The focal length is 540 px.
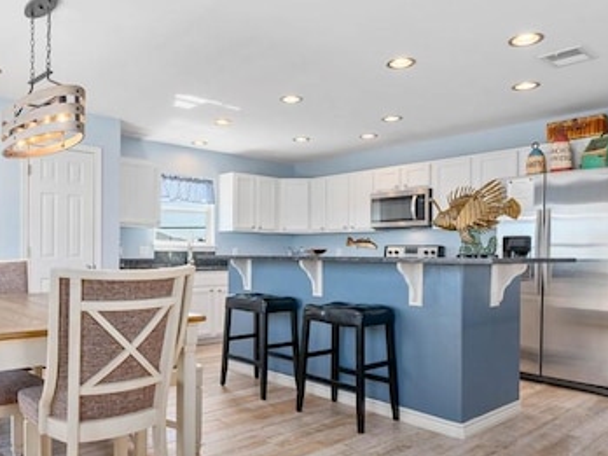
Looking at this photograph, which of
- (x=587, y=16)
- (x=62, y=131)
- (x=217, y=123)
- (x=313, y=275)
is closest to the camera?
(x=62, y=131)

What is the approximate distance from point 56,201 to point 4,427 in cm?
211

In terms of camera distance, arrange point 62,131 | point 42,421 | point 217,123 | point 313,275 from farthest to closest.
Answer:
point 217,123, point 313,275, point 62,131, point 42,421

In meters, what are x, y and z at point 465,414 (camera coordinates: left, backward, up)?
(-0.90, -3.13, -1.07)

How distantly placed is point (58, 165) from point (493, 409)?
3.87m

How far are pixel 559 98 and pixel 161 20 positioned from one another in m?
3.22

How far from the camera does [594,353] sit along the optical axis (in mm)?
4252

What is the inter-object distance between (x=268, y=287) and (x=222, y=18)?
2.23 m

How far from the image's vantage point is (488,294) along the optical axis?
11.1 ft

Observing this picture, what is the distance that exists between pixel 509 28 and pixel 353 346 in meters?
2.13

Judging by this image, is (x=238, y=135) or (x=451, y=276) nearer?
(x=451, y=276)

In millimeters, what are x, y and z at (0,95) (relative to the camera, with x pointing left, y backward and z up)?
(2436, -4171, 1063)

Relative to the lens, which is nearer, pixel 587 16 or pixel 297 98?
pixel 587 16

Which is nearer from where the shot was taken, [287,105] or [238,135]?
[287,105]

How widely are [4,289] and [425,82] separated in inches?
128

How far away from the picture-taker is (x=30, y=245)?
439 centimetres

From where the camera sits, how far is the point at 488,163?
212 inches

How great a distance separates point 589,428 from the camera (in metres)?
3.35

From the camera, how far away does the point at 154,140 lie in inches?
235

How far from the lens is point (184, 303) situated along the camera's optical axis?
2077mm

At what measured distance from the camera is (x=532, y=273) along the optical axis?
4.56m

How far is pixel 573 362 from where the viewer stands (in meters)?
4.35

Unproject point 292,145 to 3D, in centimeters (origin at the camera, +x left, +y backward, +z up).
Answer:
(16, -633, 94)
